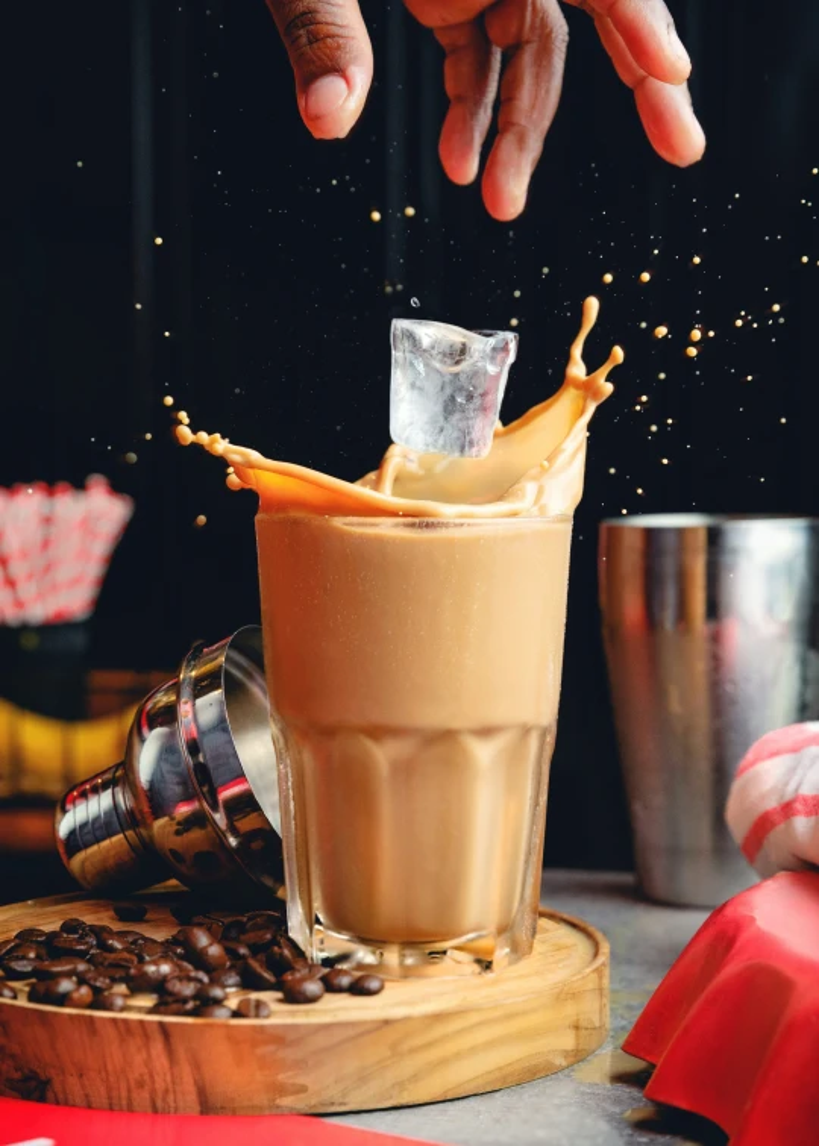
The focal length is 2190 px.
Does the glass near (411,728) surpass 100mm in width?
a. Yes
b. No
b.

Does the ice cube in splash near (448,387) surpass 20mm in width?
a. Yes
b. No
a.

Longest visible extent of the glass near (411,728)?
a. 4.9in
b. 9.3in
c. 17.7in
a.

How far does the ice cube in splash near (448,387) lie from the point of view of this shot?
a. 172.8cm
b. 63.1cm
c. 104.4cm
b.

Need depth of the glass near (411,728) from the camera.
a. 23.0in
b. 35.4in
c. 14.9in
a.

